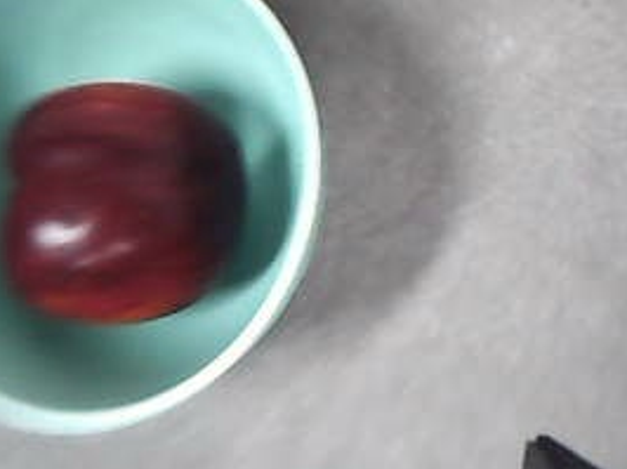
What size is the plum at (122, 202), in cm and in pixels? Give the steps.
True size: about 6.2 cm
Edges: (112, 323), (132, 84)
Size in the image = sqrt((132 - 112)^2 + (323 - 84)^2) = 240 px
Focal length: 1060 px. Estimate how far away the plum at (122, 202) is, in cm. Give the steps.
Depth = focal length * true size / size in the image = 1060 * 6.2 / 240 = 27.4 cm
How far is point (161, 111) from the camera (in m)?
0.27
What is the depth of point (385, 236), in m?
0.29
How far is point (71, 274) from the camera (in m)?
0.26
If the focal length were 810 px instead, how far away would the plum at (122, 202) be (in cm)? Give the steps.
Depth = focal length * true size / size in the image = 810 * 6.2 / 240 = 20.9 cm
